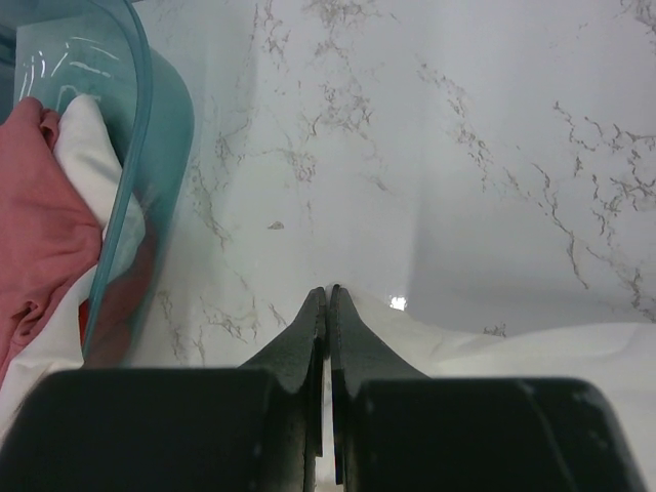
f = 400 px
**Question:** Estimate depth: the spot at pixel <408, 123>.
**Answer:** approximately 23.8 cm

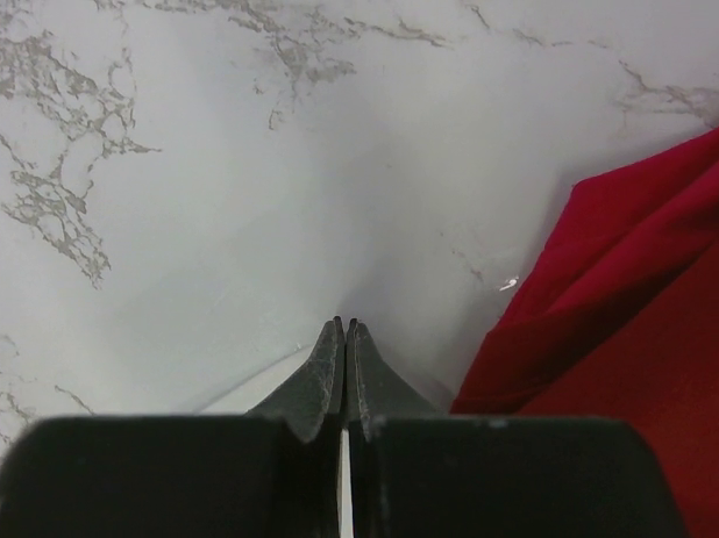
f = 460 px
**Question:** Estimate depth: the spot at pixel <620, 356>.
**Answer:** approximately 10.8 cm

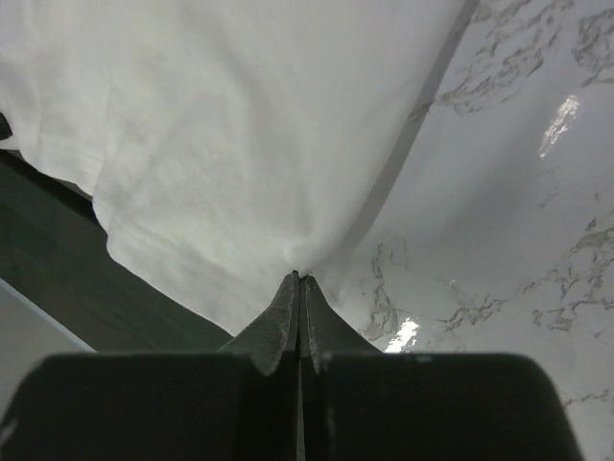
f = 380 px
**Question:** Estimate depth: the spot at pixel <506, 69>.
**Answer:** approximately 10.6 cm

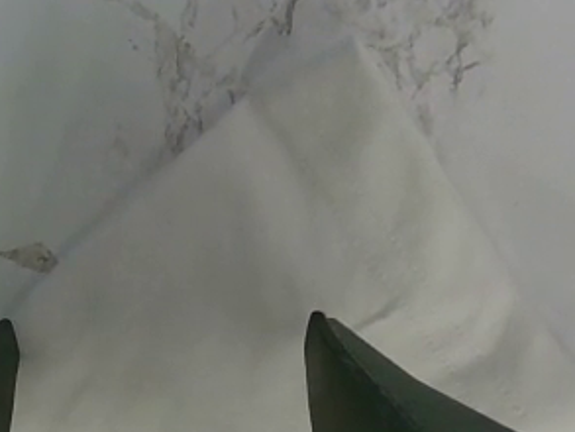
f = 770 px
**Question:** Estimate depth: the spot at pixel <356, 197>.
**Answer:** approximately 15.9 cm

